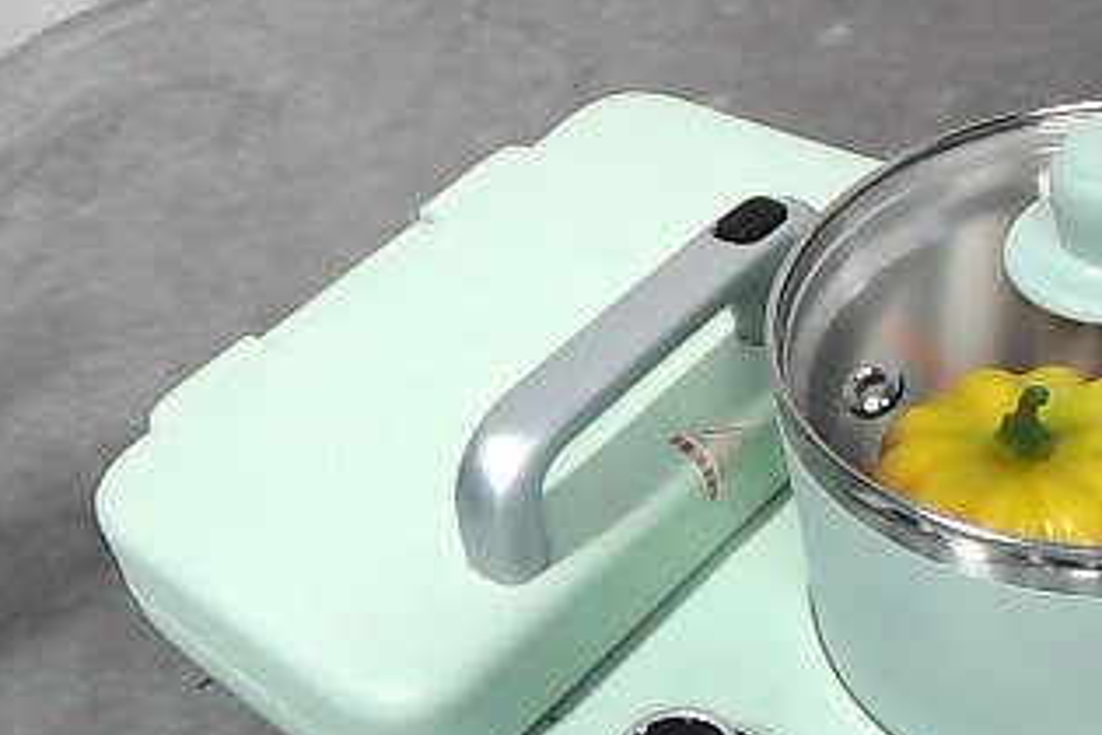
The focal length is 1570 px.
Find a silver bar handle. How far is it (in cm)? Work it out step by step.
Position in the image: (729, 260)
Edge pixels: (464, 544), (792, 200)
Apparent size = sqrt((792 - 464)**2 + (544 - 200)**2) = 475 px
True size ~ 13.2 cm
Distance from the camera = focal length * true size / apparent size = 1570 * 13.2 / 475 = 43.6 cm
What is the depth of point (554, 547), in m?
0.412
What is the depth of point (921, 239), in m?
0.397
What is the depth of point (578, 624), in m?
0.414
